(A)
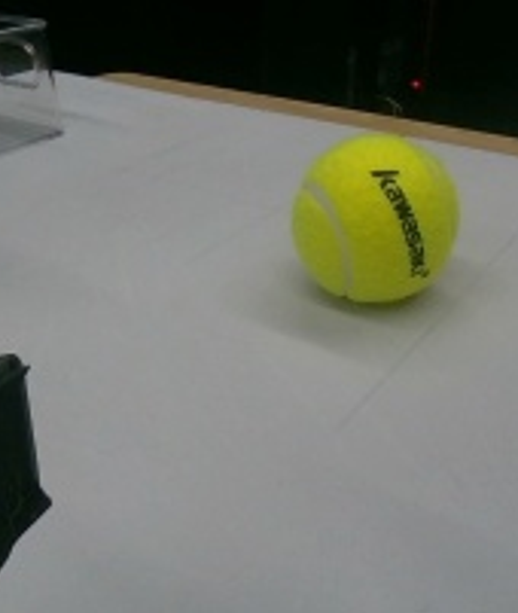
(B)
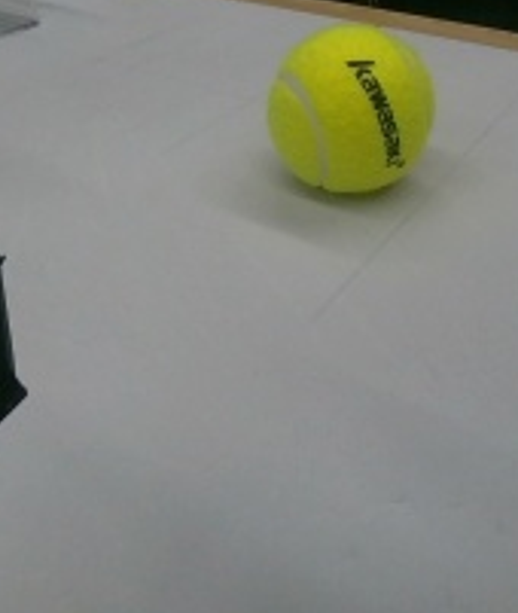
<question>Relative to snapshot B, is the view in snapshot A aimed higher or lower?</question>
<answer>higher</answer>
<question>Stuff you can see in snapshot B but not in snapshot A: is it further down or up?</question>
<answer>down</answer>
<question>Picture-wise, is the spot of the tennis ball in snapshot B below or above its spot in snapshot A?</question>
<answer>above</answer>
